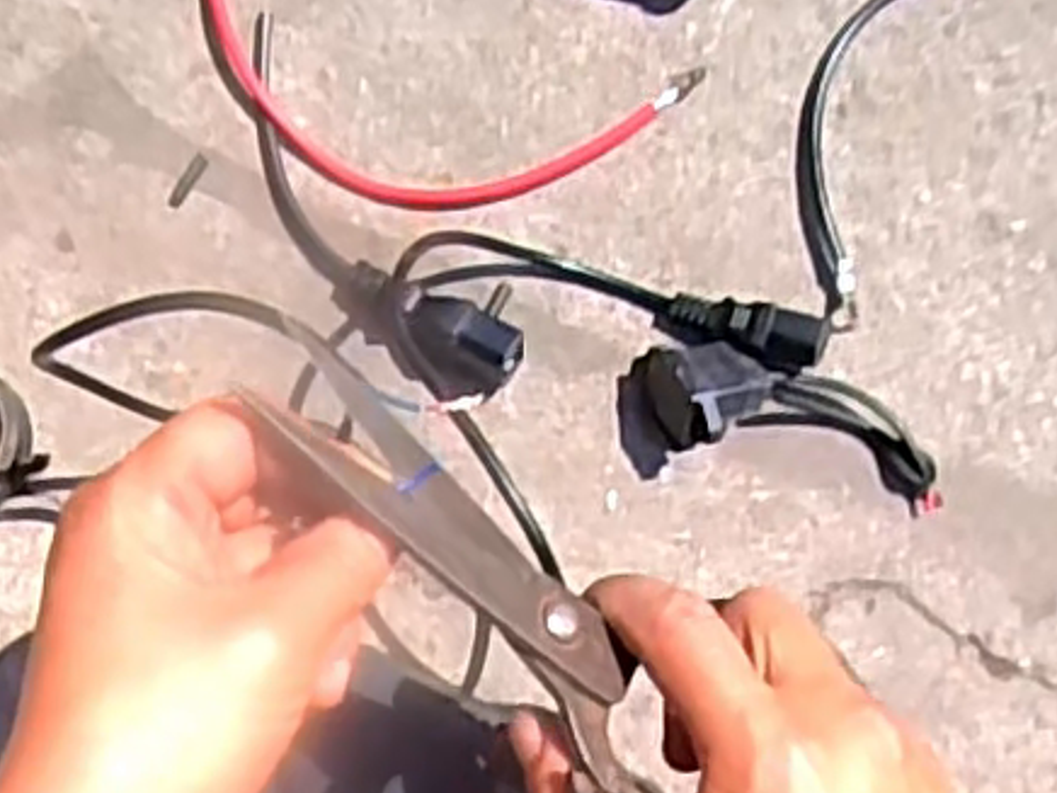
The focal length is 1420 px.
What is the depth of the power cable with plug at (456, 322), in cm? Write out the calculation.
Edge pixels: (253, 46), (524, 359)
Real size ≈ 15.0 cm
Size in the image = √((524 - 253)² + (359 - 46)²) = 414 px
Distance = focal length × real size / size in the image = 1420 × 15.0 / 414 = 51.4 cm
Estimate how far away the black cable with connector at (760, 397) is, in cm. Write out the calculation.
Edge pixels: (633, 386), (933, 458)
Real size ≈ 10.7 cm
Size in the image = √((933 - 633)² + (458 - 386)²) = 309 px
Distance = focal length × real size / size in the image = 1420 × 10.7 / 309 = 49.2 cm
